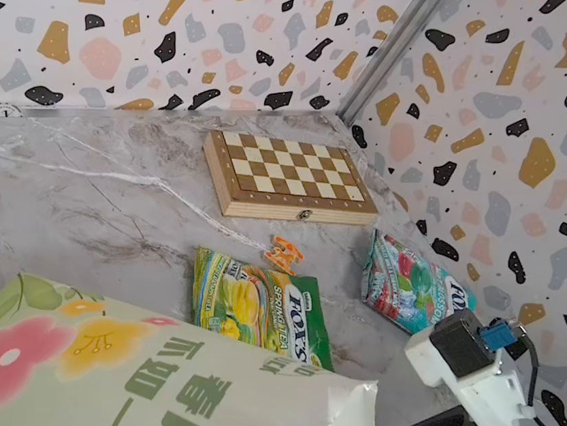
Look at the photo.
- I need to know: is the spot at pixel (390,183) nearer the camera than the spot at pixel (253,142) is? Write 1 for yes and 0 for no.
- 0
- Report the depth value at the spot at pixel (226,227).
- roughly 57.9 centimetres
- Guess how far the spot at pixel (539,115) is from the lens.
- roughly 72.9 centimetres
- Give the depth of the spot at pixel (9,213) relative to the camera.
- roughly 43.3 centimetres
- The spot at pixel (305,26) closer than 50 centimetres to the lens? Write 1 for yes and 0 for no.
- 0
